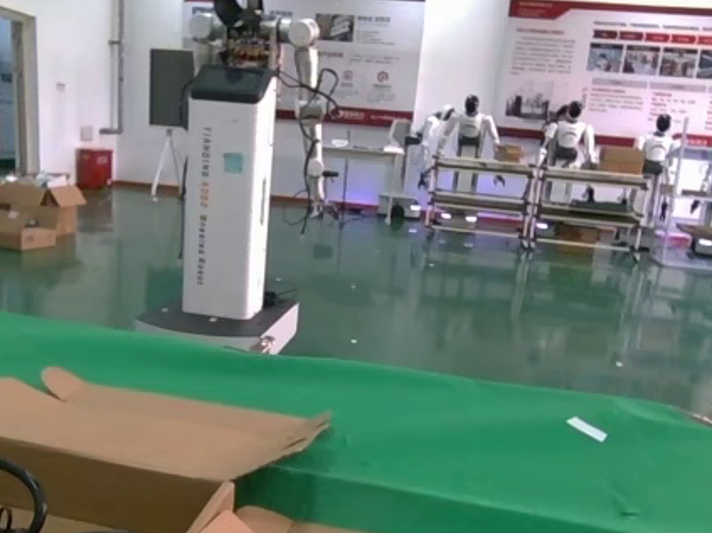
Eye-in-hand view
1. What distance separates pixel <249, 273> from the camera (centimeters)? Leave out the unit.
263.9
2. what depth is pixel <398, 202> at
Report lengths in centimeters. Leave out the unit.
640.8
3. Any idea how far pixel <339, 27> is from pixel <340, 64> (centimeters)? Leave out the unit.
33.1
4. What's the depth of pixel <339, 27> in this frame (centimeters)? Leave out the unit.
639.0
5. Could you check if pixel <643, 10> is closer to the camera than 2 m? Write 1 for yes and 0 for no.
0
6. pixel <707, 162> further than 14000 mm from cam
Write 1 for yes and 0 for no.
0
